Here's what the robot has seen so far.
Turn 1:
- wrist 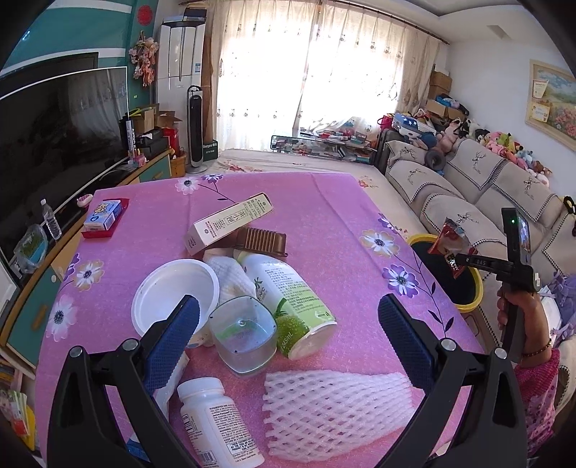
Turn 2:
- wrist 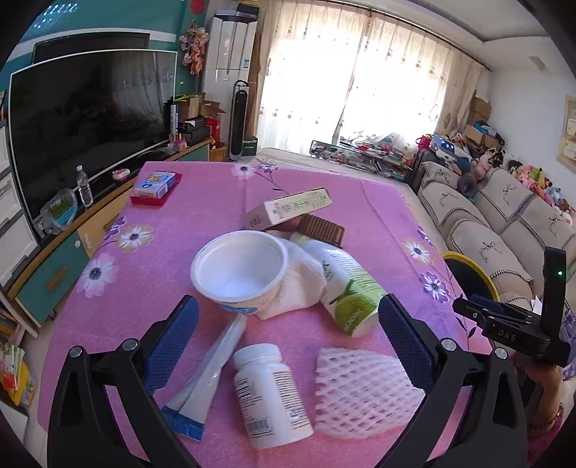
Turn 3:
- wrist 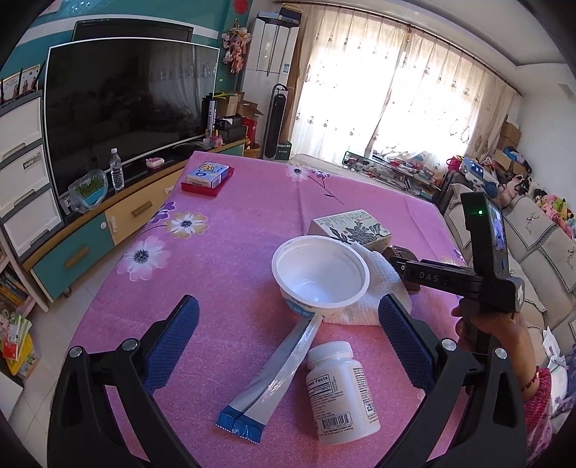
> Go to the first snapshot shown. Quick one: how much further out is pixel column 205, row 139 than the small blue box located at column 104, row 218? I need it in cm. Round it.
Approximately 208 centimetres.
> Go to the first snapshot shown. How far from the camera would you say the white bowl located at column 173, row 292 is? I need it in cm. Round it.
20 centimetres from the camera.
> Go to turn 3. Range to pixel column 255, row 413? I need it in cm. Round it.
Roughly 12 centimetres from the viewpoint.
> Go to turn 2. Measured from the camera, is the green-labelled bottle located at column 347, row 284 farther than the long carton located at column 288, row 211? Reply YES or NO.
NO
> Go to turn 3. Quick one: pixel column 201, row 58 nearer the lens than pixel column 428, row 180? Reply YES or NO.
YES
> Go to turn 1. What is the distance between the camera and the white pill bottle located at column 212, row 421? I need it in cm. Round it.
Close to 11 centimetres.
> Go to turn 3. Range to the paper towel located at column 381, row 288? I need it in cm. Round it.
The depth is 22 centimetres.
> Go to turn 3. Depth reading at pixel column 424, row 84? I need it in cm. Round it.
Close to 178 centimetres.
